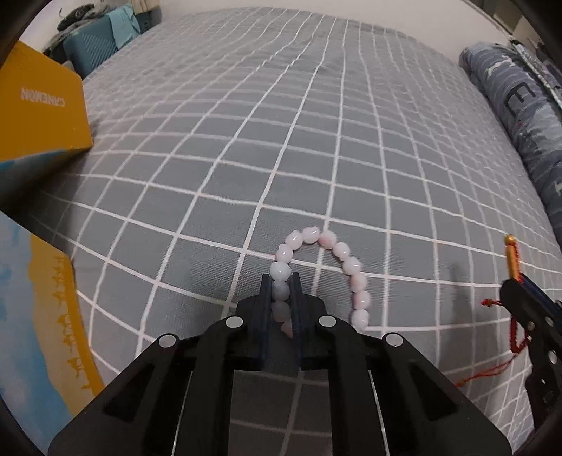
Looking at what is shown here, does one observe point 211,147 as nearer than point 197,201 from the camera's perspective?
No

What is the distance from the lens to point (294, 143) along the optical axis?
19.3cm

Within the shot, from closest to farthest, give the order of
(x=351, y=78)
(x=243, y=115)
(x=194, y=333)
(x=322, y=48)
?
(x=194, y=333), (x=243, y=115), (x=351, y=78), (x=322, y=48)

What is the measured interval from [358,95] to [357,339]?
0.330 m

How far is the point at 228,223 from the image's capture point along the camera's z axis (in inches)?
5.75

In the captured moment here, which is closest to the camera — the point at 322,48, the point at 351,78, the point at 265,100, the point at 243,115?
the point at 243,115

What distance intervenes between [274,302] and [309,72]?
36.6 cm

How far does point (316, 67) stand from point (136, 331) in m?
0.450

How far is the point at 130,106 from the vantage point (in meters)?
0.239

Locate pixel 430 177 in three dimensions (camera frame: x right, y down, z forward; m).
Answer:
(0.166, -0.058, 0.189)

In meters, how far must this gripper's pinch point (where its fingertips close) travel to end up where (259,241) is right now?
0.032

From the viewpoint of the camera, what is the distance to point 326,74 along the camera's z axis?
0.296 m

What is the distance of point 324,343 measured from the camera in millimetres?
68

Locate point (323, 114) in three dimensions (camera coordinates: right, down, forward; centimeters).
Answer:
(5.3, -13.8, 22.6)

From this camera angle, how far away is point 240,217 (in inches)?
5.88

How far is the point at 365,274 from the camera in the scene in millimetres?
133

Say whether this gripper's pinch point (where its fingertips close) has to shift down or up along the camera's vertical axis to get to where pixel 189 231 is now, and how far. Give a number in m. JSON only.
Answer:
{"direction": "up", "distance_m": 0.034}

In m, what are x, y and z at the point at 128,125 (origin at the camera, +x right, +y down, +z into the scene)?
(-0.199, -0.138, 0.208)

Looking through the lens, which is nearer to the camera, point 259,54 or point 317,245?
point 317,245

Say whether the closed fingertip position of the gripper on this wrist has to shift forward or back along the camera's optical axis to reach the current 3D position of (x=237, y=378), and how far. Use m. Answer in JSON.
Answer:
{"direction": "back", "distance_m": 0.032}

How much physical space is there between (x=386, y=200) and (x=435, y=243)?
5.9 cm

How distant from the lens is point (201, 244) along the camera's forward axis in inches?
5.40

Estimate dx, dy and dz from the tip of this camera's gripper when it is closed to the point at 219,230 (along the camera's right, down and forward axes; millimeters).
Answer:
(-41, -35, 13)

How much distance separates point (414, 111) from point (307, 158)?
0.266 meters

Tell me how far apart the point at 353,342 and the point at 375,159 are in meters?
0.183

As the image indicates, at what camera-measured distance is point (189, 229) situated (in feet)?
0.465
